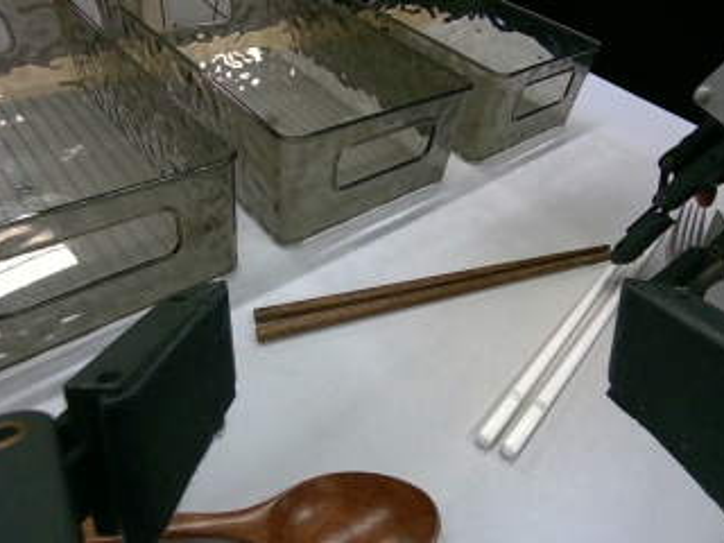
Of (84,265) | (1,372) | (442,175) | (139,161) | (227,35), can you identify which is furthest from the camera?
(227,35)

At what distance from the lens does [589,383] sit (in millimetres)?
261

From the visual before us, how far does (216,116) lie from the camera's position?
299mm

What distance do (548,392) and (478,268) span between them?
89 millimetres

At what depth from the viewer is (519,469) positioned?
0.22 meters

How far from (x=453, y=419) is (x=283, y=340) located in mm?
94

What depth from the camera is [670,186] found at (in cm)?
28.0

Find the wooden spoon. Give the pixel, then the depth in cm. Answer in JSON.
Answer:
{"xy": [342, 510], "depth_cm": 19.0}

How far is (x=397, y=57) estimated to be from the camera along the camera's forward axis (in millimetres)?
366

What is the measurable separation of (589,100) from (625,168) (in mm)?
132

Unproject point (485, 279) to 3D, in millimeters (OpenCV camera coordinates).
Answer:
(77, 5, 303)

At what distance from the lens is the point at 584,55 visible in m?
0.41

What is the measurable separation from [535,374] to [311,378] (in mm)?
119

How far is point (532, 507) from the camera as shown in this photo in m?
0.21

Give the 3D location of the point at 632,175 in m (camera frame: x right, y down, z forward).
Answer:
(0.240, -0.085, 0.423)

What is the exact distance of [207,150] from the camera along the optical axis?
0.26 m

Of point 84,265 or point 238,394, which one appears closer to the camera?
point 238,394

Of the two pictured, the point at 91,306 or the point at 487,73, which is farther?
the point at 487,73
